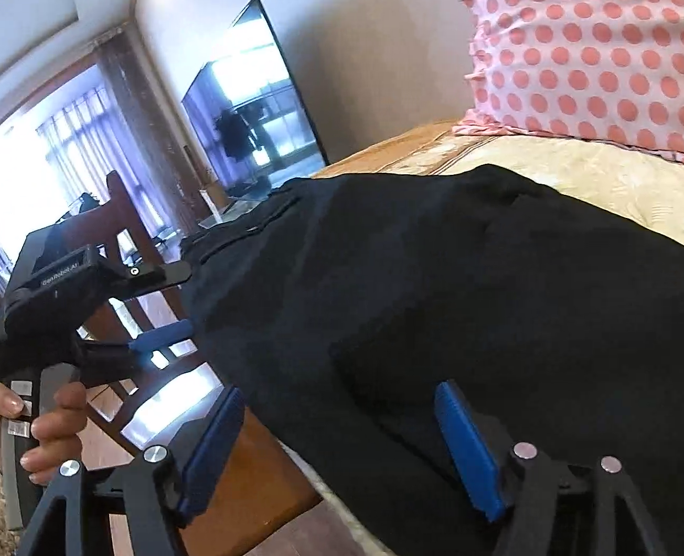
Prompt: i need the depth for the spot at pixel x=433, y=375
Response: approx. 0.133m

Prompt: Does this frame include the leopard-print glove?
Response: no

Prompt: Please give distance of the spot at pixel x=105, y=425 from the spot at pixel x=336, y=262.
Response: approx. 0.684m

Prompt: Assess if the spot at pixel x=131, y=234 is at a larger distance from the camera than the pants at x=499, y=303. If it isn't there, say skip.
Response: yes

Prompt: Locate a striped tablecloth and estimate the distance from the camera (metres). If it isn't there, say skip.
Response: skip

